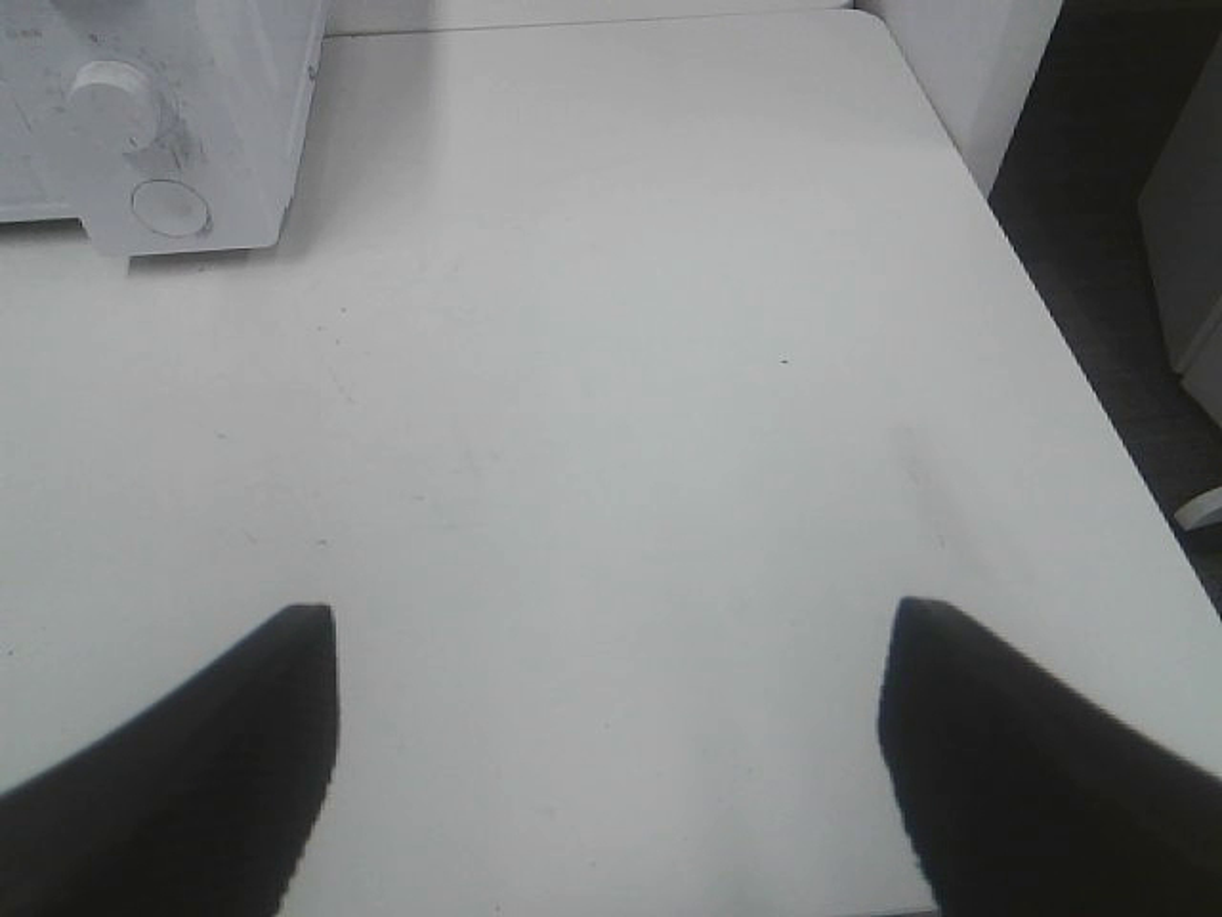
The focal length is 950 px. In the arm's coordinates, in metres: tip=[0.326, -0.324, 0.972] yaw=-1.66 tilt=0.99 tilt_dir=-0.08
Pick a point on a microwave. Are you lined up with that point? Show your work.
Microwave: pixel (155, 98)
Going straight down, the gripper lands: below the picture
Gap right in the picture ≈ -0.196 m
Gap up in the picture ≈ 0.322 m
Picture right, in the arm's axes = (cos(yaw), sin(yaw)) = (cos(-1.66), sin(-1.66)) = (-0.089, -0.996)
Picture up, in the arm's axes = (-sin(yaw), cos(yaw)) = (0.996, -0.089)
Move = gap right × picture right + gap up × picture up = -0.196 × (-0.089, -0.996) + 0.322 × (0.996, -0.089) = (0.338, 0.167) m
New position = tip + move = (0.326, -0.324) + (0.338, 0.167) = (0.664, -0.157) m
Distance to move = √(0.338² + 0.167²) = 0.377 m
Lined up (within 0.02 m)? 0.377 ≥ 0.02, so no
